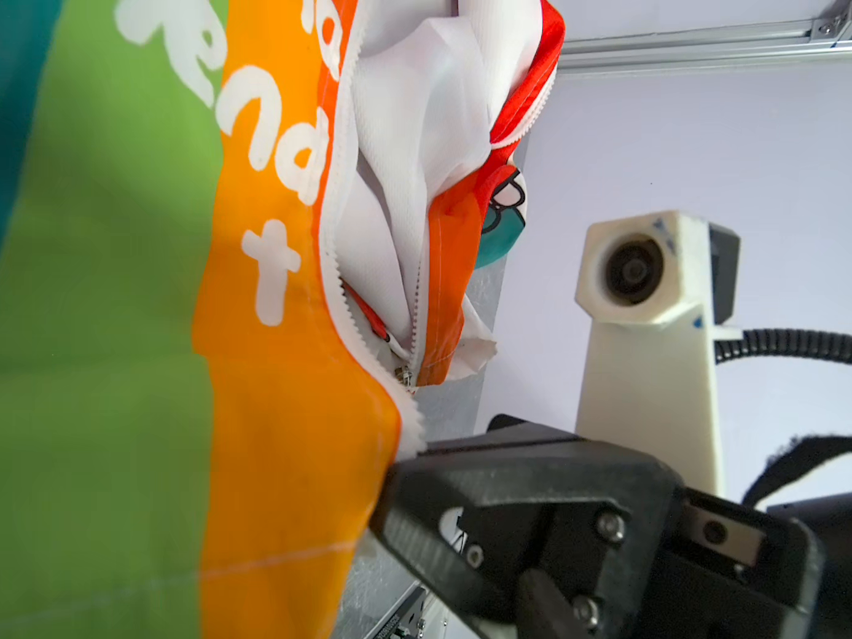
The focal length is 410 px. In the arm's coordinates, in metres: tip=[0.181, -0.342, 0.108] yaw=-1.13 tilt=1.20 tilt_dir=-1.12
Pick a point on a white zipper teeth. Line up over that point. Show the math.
White zipper teeth: pixel (411, 443)
Spot straight below the gripper: (202, 524)
Gap right in the picture ≈ 0.016 m
Gap up in the picture ≈ 0.029 m
Picture right, in the arm's axes = (cos(yaw), sin(yaw)) = (cos(-1.13), sin(-1.13)) = (0.427, -0.904)
Picture up, in the arm's axes = (-sin(yaw), cos(yaw)) = (0.904, 0.427)
Move = gap right × picture right + gap up × picture up = 0.016 × (0.427, -0.904) + 0.029 × (0.904, 0.427) = (0.033, -0.002) m
New position = tip + move = (0.181, -0.342) + (0.033, -0.002) = (0.214, -0.344) m
Length of the move = √(0.033² + (-0.002)²) = 0.033 m
Already lined up (within 0.02 m)? 0.033 ≥ 0.02, so no
